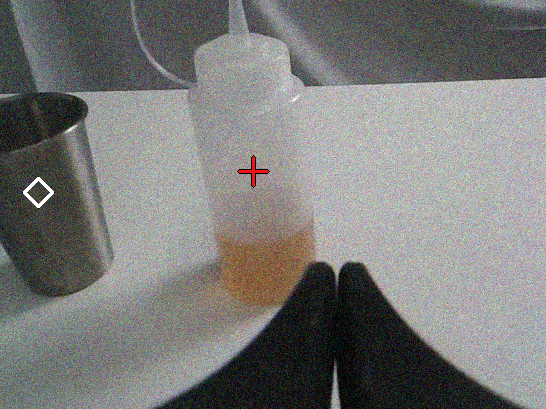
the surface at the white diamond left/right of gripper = left
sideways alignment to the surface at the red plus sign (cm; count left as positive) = +4.9
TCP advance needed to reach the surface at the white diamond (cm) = 18.4
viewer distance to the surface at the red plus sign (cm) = 29.1
